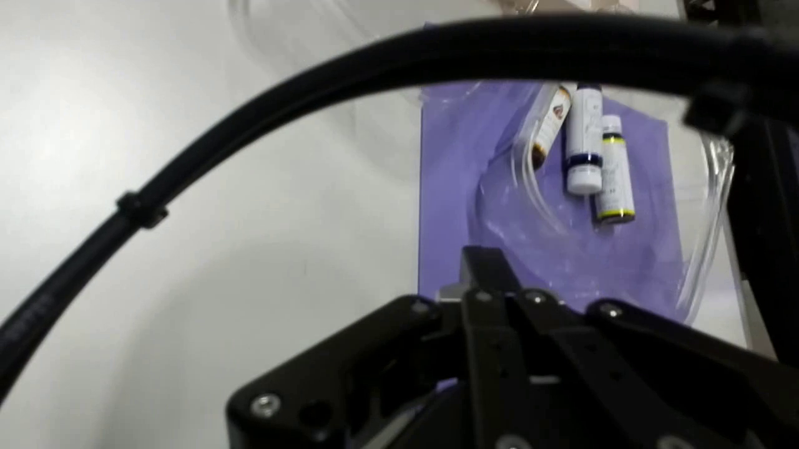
**Question:** need width of the lid @ 583,175
(in inches) Tell me briefly.
**Answer:** Just about 0.9 in.

